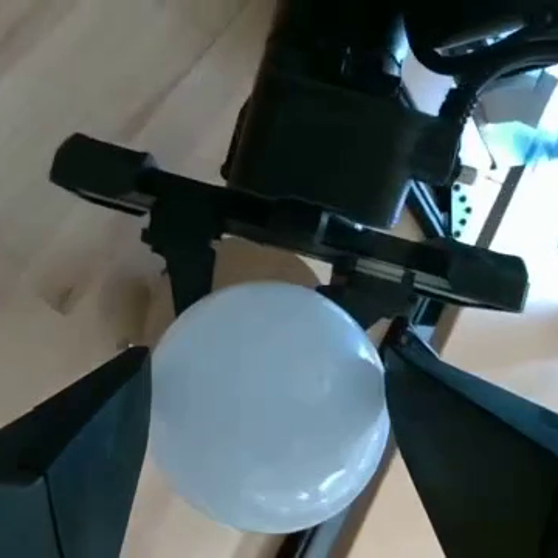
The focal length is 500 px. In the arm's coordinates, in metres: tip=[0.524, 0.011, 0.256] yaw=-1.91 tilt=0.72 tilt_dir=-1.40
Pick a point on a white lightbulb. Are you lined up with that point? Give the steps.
White lightbulb: pixel (270, 405)
Spot straight below the gripper: (273, 365)
Gap right in the picture ≈ -0.003 m
Gap up in the picture ≈ -0.007 m
Picture right, in the arm's axes = (cos(yaw), sin(yaw)) = (cos(-1.91), sin(-1.91)) = (-0.333, -0.943)
Picture up, in the arm's axes = (-sin(yaw), cos(yaw)) = (0.943, -0.333)
Move = gap right × picture right + gap up × picture up = -0.003 × (-0.333, -0.943) + (-0.007) × (0.943, -0.333) = (-0.006, 0.005) m
New position = tip + move = (0.524, 0.011) + (-0.006, 0.005) = (0.518, 0.016) m
Distance to move = √((-0.006)² + 0.005²) = 0.008 m
Lined up (within 0.02 m)? 0.008 < 0.02, so yes
